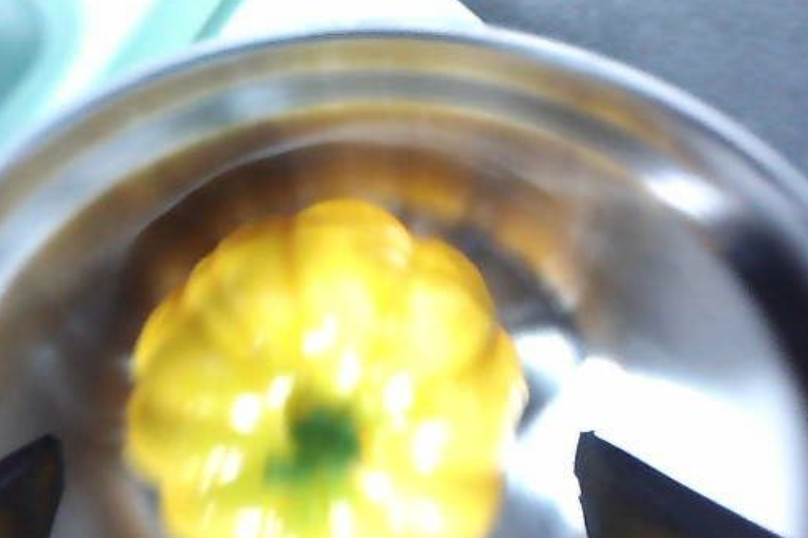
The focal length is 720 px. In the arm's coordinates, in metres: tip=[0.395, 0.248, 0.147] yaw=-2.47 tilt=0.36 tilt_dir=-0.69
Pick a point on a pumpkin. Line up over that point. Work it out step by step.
Pumpkin: pixel (330, 403)
Where the gripper would land: (325, 448)
Gap right in the image ≈ 0.000 m
Gap up in the image ≈ 0.009 m
Image right, in the arm's axes = (cos(yaw), sin(yaw)) = (cos(-2.47), sin(-2.47)) = (-0.783, -0.622)
Image up, in the arm's axes = (-sin(yaw), cos(yaw)) = (0.622, -0.783)
Move = gap right × image right + gap up × image up = 0.000 × (-0.783, -0.622) + 0.009 × (0.622, -0.783) = (0.006, -0.007) m
Goal = tip + move = (0.395, 0.248) + (0.006, -0.007) = (0.401, 0.241) m
Length of the move = √(0.006² + (-0.007)²) = 0.009 m
Lined up to begin with (within 0.02 m)? 0.009 < 0.02, so yes
